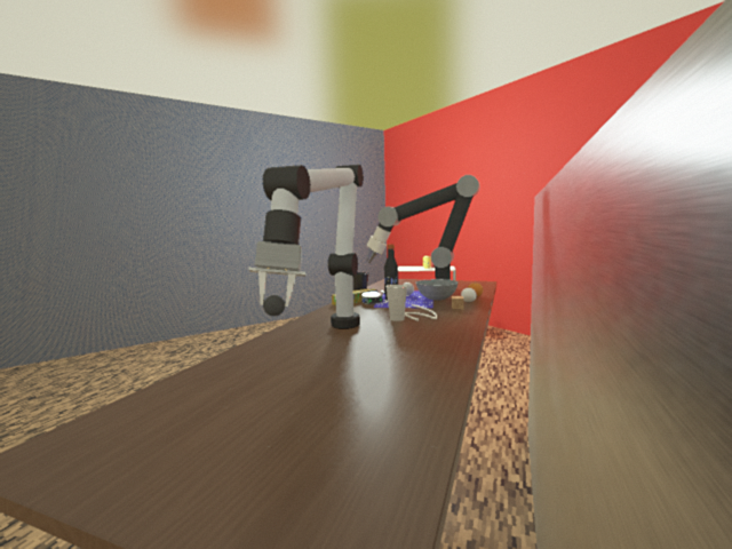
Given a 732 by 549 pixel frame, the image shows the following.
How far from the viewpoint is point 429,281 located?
1.612 metres

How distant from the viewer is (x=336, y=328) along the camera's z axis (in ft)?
3.727

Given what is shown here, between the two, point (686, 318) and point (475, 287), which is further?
point (475, 287)

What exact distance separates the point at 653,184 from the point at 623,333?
0.494 ft

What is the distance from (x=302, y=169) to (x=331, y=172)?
0.225 m

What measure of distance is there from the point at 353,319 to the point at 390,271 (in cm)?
42.9

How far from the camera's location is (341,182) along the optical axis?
3.437ft

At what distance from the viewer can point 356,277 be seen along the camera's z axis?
1658 millimetres

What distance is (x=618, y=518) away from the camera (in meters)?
0.374

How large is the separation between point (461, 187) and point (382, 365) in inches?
42.06

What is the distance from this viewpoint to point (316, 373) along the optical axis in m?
0.794

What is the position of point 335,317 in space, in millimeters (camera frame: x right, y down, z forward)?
(-94, 132, 1137)

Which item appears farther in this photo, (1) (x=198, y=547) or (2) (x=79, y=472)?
(2) (x=79, y=472)

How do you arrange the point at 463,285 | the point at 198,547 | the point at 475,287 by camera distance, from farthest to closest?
1. the point at 463,285
2. the point at 475,287
3. the point at 198,547

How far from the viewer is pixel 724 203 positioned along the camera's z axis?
0.652 feet

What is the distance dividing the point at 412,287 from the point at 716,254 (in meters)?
1.396

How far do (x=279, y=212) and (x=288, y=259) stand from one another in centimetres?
9.5

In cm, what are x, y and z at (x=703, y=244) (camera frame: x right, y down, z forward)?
(20.1, -1.8, 21.9)

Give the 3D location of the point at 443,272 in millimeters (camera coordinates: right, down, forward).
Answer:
(362, -8, 1724)

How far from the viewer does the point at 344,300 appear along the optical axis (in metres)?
1.132

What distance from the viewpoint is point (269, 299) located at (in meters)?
0.716

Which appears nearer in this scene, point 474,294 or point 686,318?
point 686,318

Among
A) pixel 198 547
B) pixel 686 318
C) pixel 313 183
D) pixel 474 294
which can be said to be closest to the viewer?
pixel 686 318
